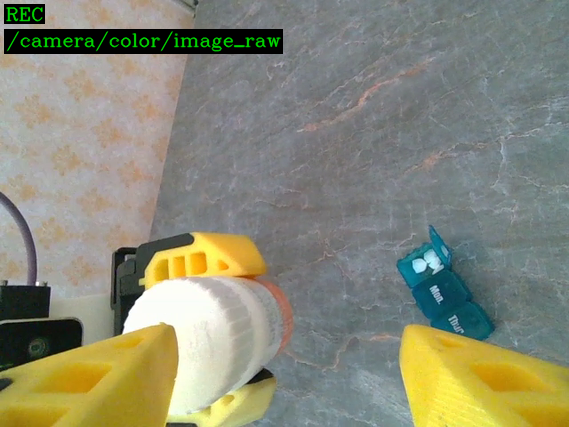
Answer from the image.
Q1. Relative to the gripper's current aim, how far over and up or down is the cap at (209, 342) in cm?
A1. left 2.4, then down 0.7

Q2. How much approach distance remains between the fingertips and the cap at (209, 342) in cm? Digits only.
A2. 0.6

